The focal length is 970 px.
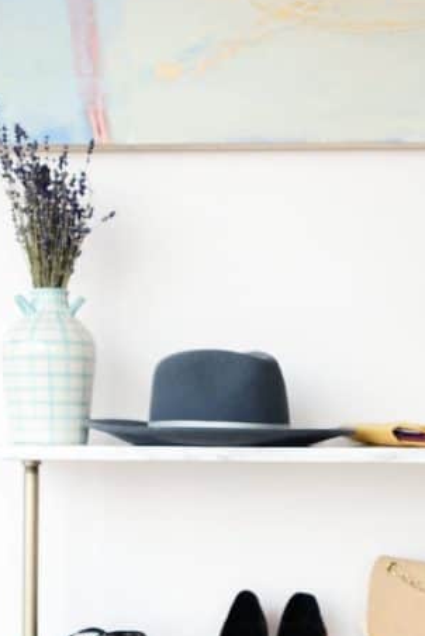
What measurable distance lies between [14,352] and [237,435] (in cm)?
40

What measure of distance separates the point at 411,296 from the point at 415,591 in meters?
0.57

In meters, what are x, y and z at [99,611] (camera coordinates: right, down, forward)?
(-0.22, 0.57, 1.83)

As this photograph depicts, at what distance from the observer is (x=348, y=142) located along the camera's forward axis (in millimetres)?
1871

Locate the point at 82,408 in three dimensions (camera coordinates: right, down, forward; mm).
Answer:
(-217, 153, 1631)

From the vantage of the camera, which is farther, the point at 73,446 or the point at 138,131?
the point at 138,131

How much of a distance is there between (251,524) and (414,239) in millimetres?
631

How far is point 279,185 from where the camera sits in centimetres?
192

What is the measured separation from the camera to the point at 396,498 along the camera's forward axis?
1.81m

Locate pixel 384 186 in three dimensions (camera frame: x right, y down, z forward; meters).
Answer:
(0.33, -0.25, 1.90)

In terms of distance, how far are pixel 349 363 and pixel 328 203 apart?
31cm

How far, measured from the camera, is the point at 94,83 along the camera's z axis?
1.93 meters

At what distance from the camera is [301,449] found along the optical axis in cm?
148

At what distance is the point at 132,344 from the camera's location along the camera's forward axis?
6.23ft

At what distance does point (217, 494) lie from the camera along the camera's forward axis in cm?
185

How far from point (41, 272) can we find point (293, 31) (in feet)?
2.17

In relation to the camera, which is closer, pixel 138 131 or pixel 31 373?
pixel 31 373

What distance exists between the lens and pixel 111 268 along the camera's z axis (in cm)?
192

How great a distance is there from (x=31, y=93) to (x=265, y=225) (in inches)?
19.7

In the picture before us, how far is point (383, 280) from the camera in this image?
1872 mm
